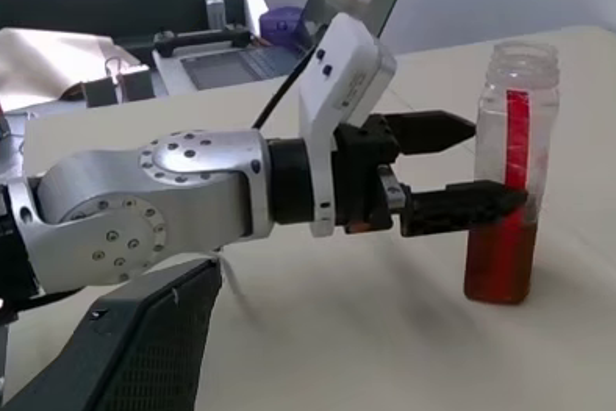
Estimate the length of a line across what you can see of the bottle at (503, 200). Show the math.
Real size: about 15.0 cm
Endpoints: (487, 302), (528, 44)
Apparent size = sqrt((528 - 487)^2 + (302 - 44)^2) = 261 px
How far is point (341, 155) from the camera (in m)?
0.31
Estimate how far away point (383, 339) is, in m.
0.35
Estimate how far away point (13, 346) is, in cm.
34.1
